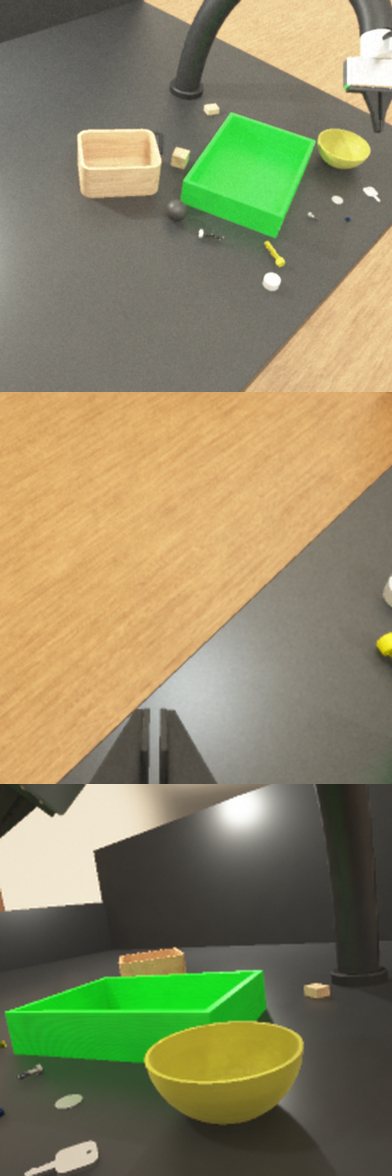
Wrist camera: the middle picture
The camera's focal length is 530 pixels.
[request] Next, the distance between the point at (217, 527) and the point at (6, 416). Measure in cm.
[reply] approximately 96.3 centimetres
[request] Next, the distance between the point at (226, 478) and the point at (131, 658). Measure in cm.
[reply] approximately 74.9 centimetres
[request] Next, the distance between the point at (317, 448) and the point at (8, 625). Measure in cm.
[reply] approximately 122.1 centimetres
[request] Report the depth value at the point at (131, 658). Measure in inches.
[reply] approximately 54.9 inches
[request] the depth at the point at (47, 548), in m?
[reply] approximately 1.604 metres
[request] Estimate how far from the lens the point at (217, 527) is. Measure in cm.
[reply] approximately 167.9 centimetres
